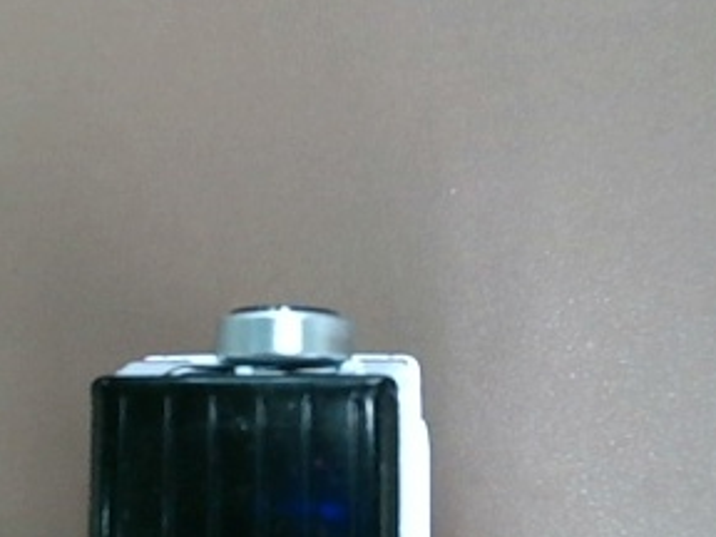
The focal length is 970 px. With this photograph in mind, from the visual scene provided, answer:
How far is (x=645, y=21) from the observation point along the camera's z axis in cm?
19.1

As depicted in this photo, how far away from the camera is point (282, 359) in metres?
0.135

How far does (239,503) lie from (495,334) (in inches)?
2.89

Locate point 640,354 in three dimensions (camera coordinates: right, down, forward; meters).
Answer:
(0.052, 0.016, 0.179)

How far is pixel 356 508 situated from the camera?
0.123 meters

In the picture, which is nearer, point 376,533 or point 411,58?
point 376,533

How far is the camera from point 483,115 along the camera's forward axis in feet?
0.620

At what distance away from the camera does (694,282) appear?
0.182 meters

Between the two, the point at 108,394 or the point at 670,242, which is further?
the point at 670,242

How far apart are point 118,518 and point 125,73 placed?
10.1 cm

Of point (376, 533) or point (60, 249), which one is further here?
point (60, 249)

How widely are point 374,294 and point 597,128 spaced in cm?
5.3

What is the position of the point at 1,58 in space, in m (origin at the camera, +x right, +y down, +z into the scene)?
(-0.072, -0.042, 0.195)

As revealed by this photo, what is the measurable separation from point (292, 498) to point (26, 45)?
0.119 m

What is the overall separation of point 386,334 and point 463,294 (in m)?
0.016

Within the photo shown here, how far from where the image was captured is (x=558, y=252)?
0.602ft

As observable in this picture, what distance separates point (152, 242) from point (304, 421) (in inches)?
2.93

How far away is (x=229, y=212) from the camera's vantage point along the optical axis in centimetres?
18.7

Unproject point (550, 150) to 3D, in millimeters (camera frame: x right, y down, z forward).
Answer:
(37, -22, 187)

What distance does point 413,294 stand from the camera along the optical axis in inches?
7.20

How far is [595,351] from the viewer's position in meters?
0.180
